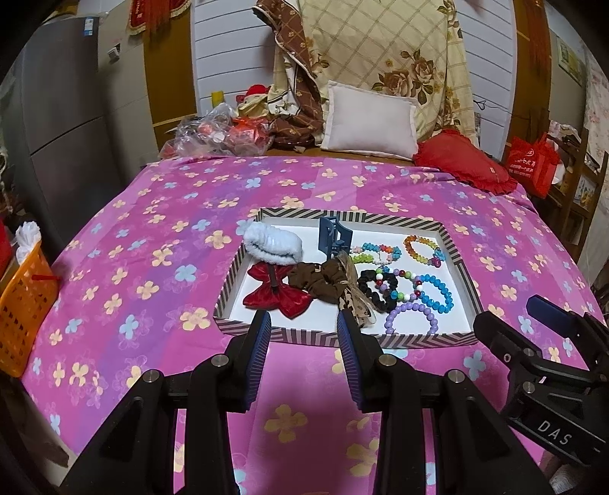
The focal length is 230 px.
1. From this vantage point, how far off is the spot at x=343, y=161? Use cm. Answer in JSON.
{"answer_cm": 66.9}
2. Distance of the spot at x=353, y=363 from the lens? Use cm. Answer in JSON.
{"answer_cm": 8.2}
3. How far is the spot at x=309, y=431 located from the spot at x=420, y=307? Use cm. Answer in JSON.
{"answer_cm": 20.2}
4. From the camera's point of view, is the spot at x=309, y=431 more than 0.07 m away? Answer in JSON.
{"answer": true}
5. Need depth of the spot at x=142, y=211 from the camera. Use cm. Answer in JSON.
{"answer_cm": 48.7}
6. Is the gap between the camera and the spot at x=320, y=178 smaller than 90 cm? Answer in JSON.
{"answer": true}
